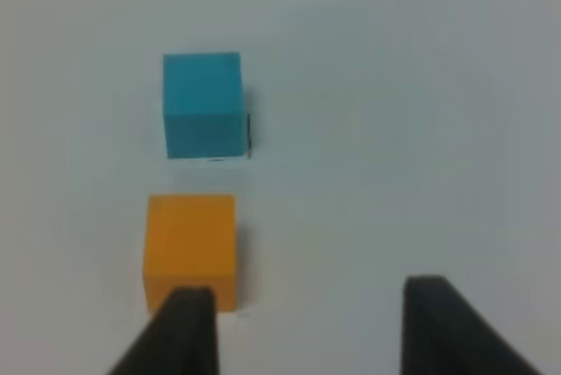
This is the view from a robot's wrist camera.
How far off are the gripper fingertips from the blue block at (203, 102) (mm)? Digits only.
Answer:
289
